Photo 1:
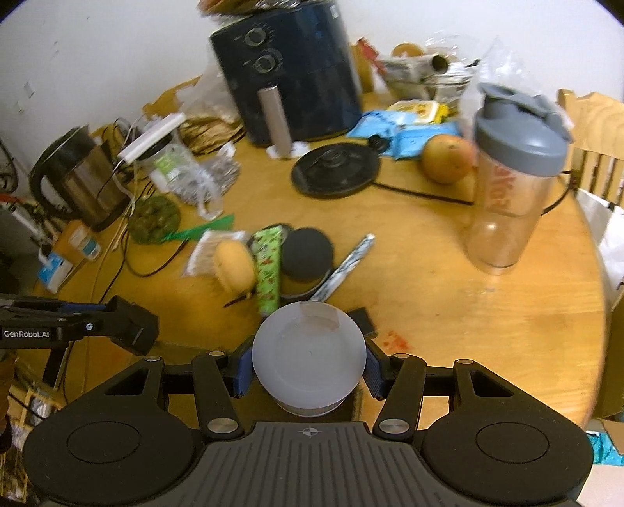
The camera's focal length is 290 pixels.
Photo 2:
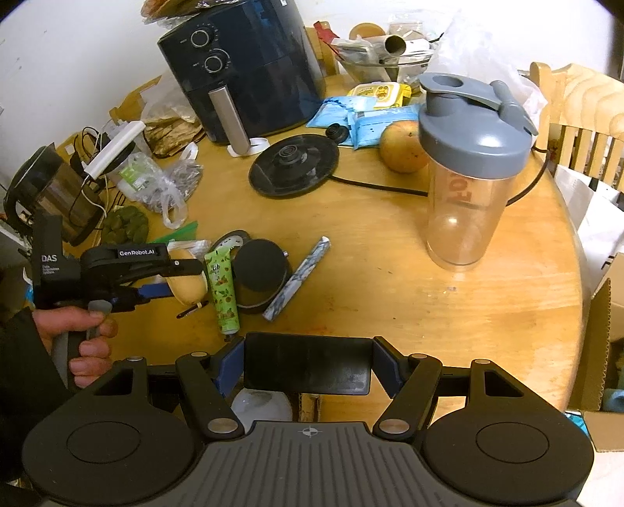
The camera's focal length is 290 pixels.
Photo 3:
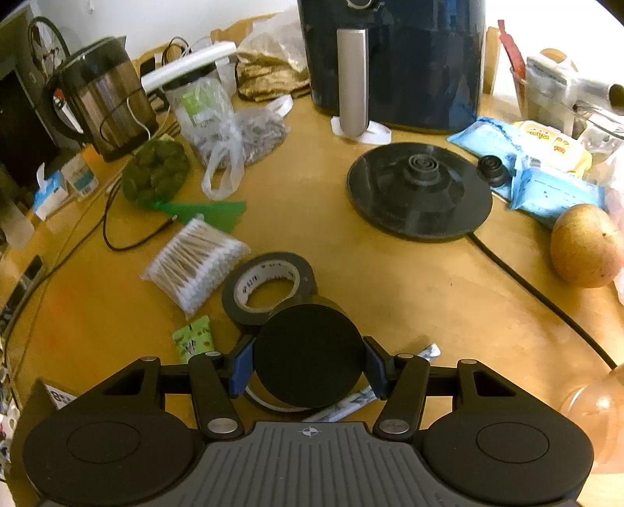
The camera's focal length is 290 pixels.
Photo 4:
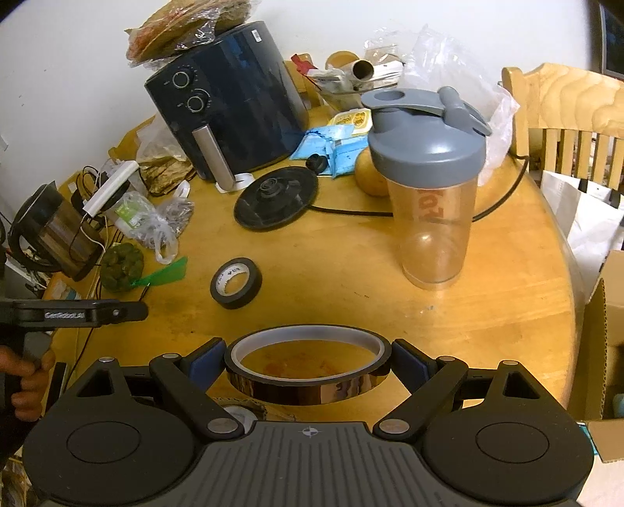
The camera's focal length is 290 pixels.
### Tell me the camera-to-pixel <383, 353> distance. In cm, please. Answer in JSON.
{"estimate_cm": 12.2}

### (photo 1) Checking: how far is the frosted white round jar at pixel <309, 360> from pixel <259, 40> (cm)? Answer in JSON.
{"estimate_cm": 49.3}

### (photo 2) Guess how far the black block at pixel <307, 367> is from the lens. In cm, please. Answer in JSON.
{"estimate_cm": 13.1}

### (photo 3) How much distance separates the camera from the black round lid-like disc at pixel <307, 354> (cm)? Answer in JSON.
{"estimate_cm": 12.5}

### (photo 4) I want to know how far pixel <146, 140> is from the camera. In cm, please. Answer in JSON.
{"estimate_cm": 65.7}

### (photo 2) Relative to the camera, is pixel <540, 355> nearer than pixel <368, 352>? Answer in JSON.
{"estimate": false}

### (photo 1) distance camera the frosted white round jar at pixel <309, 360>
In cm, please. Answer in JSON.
{"estimate_cm": 11.7}

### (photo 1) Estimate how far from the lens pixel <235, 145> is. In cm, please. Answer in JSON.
{"estimate_cm": 64.4}

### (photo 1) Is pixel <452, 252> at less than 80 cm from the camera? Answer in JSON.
{"estimate": true}

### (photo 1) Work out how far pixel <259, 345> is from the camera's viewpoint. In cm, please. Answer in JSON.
{"estimate_cm": 12.1}

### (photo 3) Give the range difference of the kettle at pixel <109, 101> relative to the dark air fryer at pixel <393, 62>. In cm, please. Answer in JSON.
{"estimate_cm": 13.8}

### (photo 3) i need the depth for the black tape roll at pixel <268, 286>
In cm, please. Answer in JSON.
{"estimate_cm": 24.1}

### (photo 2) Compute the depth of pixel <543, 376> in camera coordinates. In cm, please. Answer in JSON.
{"estimate_cm": 21.4}

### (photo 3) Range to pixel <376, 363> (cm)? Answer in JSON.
{"estimate_cm": 10.6}

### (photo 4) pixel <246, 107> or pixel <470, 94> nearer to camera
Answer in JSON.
{"estimate": "pixel <470, 94>"}

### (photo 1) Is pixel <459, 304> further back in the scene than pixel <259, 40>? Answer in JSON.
{"estimate": false}

